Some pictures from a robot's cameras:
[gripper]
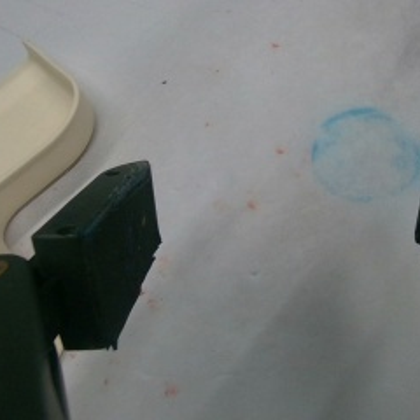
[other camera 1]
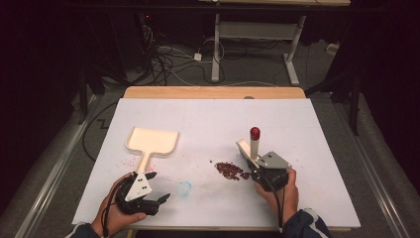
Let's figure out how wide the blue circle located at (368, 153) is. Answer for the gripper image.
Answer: 4.4 centimetres
